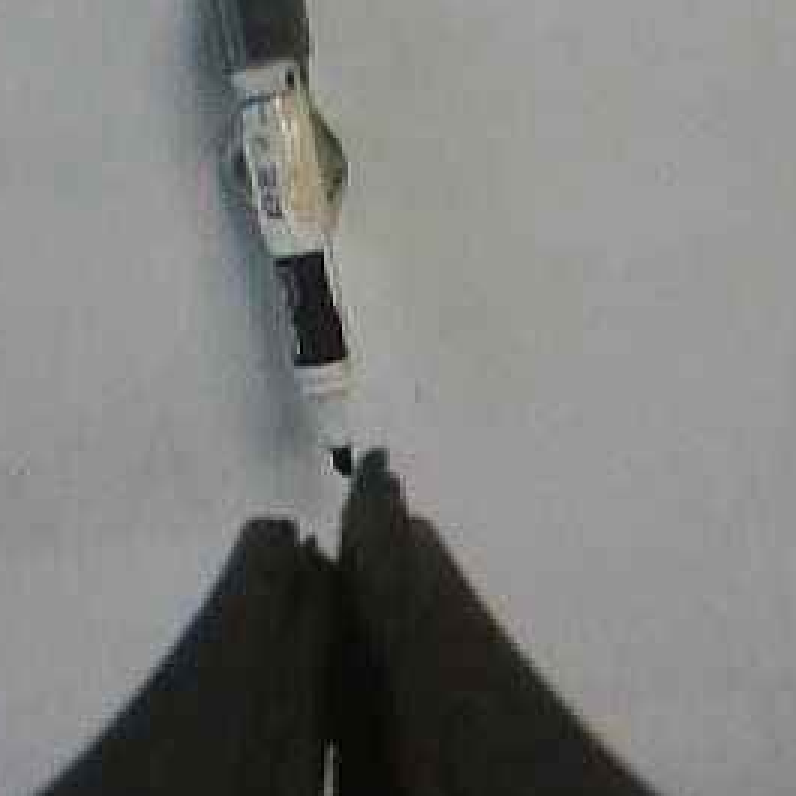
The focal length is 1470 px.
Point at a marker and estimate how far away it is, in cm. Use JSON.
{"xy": [286, 151], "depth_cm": 34.9}
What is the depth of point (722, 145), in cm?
38.5
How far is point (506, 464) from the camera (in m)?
0.394
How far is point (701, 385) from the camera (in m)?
0.394
